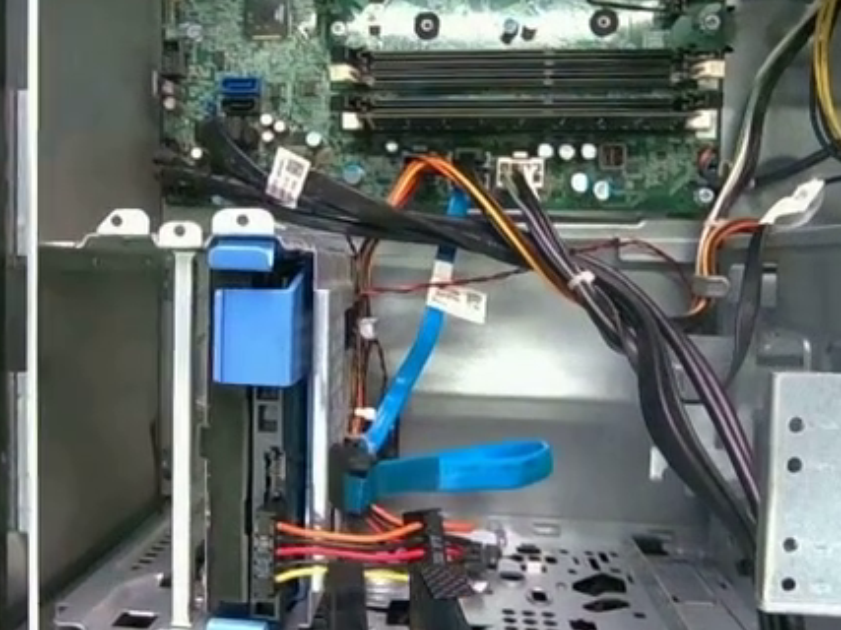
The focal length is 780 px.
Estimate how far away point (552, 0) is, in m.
0.335
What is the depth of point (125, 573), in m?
0.268
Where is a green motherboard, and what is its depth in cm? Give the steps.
Pixel: (444, 22)
Edge pixels: (166, 15), (729, 15)
Apparent size = 729 − 166 = 563 px
Physical size ≈ 24.7 cm
Distance from the camera = focal length × physical size / apparent size = 780 × 24.7 / 563 = 34.2 cm
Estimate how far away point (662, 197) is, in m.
0.333
